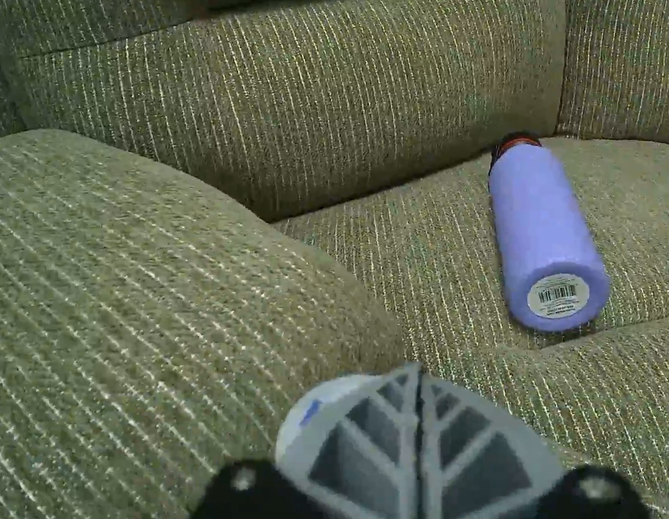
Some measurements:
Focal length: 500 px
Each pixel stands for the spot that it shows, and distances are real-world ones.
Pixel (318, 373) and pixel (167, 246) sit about 0.090 m from each other.
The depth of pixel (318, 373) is 0.211 m.
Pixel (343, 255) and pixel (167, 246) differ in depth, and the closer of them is pixel (167, 246).
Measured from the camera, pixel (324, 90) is 0.474 m away.
